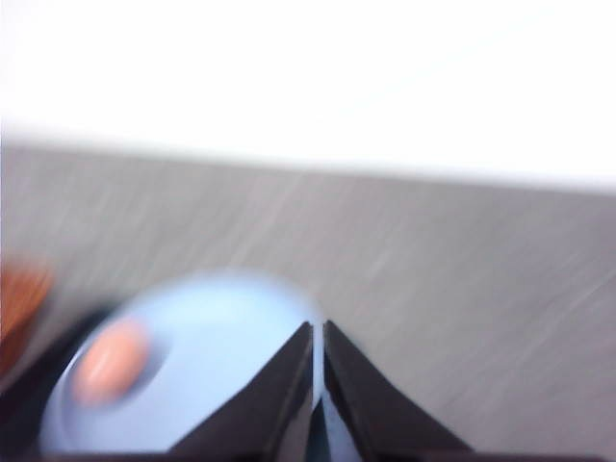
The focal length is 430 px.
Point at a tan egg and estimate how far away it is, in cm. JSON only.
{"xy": [112, 365], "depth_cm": 31.7}
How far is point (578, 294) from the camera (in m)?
0.441
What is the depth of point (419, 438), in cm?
6.9
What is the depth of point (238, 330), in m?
0.383
